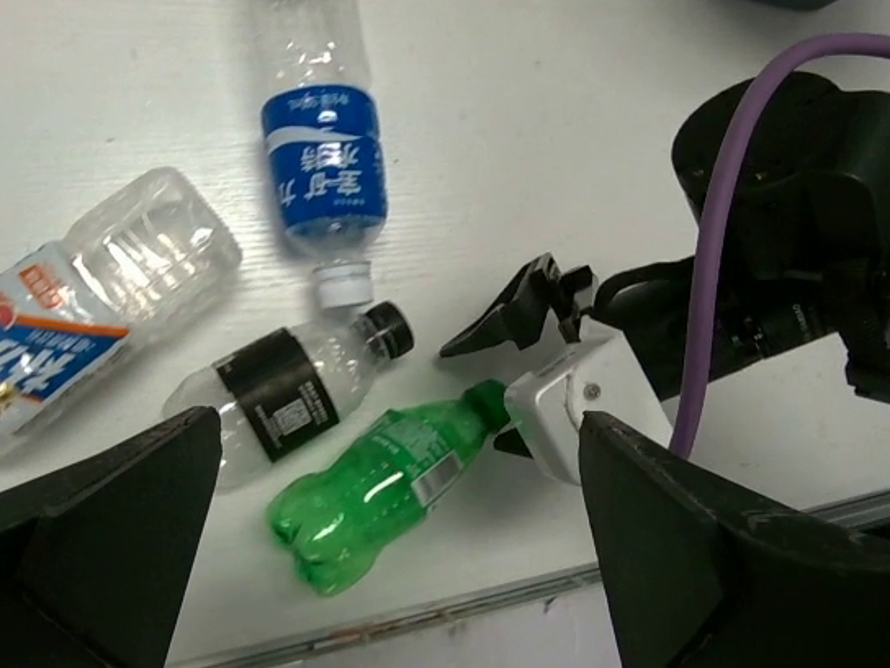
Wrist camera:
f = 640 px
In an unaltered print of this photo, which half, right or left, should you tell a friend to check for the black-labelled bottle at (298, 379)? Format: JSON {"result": "left"}
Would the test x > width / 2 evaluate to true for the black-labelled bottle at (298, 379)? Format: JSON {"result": "no"}
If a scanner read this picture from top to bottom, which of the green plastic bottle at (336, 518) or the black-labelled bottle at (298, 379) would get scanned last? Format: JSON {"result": "the green plastic bottle"}
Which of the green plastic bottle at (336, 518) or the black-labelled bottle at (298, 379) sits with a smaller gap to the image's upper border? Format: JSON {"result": "the black-labelled bottle"}
